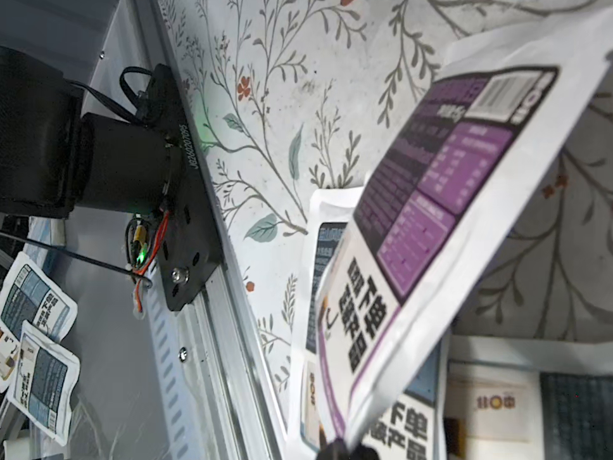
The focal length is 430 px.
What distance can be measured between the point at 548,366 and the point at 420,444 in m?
0.05

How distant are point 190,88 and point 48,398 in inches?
15.04

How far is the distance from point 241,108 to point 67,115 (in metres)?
0.11

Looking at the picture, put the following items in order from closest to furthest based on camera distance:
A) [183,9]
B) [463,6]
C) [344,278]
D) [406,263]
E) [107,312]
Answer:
1. [406,263]
2. [344,278]
3. [463,6]
4. [183,9]
5. [107,312]

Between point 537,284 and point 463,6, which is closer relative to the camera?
point 537,284

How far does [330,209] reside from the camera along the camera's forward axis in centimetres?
20.2

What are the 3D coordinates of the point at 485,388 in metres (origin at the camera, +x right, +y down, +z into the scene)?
(0.058, 0.047, 0.131)

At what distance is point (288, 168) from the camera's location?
0.24m

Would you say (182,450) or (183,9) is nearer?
(182,450)

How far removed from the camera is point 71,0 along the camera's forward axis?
530mm

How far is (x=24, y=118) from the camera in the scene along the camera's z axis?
0.841 feet

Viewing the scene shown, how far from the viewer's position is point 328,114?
0.706ft

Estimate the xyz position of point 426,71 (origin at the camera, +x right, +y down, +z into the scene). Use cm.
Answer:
(5.0, -6.1, 17.0)

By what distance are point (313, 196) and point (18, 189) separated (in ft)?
0.56

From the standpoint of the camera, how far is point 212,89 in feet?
1.04

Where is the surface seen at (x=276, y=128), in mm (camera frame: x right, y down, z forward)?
(-16, -55, 250)

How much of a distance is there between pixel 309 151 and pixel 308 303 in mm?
74

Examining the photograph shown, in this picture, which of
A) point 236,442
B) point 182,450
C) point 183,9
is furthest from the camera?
point 183,9

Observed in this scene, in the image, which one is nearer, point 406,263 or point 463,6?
point 406,263

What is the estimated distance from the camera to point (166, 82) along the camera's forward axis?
36.9 centimetres

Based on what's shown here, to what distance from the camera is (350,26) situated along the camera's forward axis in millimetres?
209

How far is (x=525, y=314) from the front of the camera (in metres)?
0.13

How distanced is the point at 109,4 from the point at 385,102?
0.49 metres
